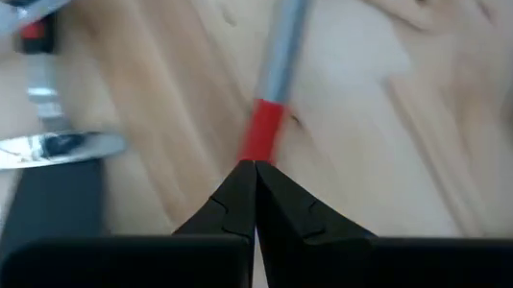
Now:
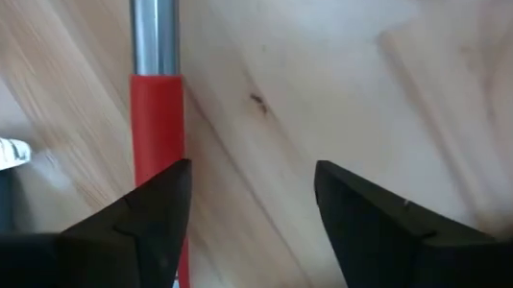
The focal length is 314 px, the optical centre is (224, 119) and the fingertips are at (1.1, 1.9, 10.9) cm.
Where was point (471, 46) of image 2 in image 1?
[447, 89]
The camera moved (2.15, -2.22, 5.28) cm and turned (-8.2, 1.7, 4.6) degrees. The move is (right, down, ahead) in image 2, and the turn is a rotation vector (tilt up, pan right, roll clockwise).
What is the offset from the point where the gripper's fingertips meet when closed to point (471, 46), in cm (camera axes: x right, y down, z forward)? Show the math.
In image 1: (447, 89)
Lens distortion: small
Corrected for the turn = (447, 89) rotated by (8.2, -1.7, -4.6) degrees = (434, 26)
Parallax in x = 434 - 471 = -37 px
Pixels from centre = 434 - 224 = 210 px
Depth = (focal length * move right - pixels from centre * move ahead) / parallax = (314 * 2.15 - 210 * 5.28) / (-37) = (675.1 - 1108.8) / (-37) = -433.7 / (-37) = 11.7 cm
Right of the camera = (x - centre x) * depth / focal length = (471 - 224) * 11.7 / 314 = 9.2 cm
Down from the camera = (y - centre y) * depth / focal length = (46 - 119) * 11.7 / 314 = -2.7 cm
Offset = (right, down, depth) - fingertips = (9.2, -2.7, 11.7) - (1.1, 1.9, 10.9) = (8.1, -4.6, 0.8) cm
Would closing now pinch that exact spot? no
